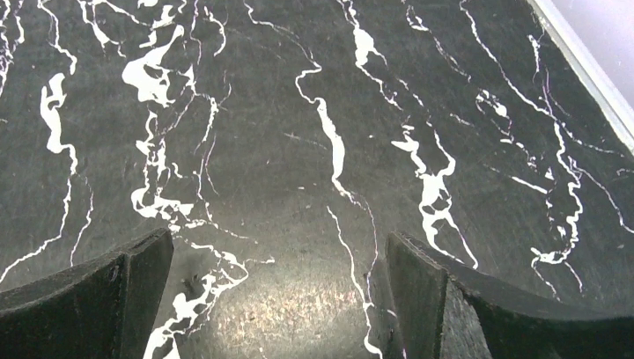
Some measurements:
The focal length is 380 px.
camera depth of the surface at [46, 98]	20.4 cm
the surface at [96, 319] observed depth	8.8 cm
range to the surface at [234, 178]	18.8 cm
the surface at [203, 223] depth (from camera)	17.7 cm
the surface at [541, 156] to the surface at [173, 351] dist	20.0 cm
